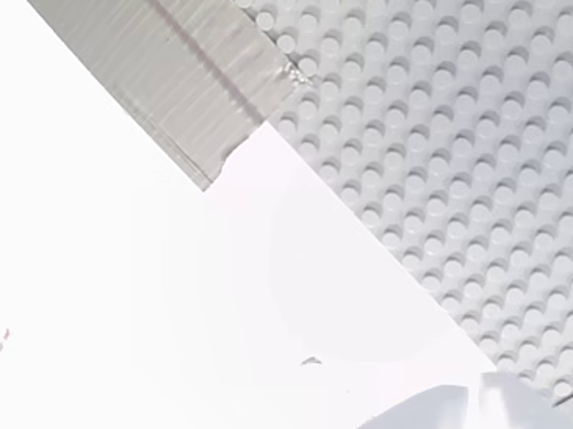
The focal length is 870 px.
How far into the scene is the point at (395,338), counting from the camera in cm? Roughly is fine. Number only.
24
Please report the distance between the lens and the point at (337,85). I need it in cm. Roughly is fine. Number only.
21
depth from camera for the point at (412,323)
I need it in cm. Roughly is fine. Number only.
24
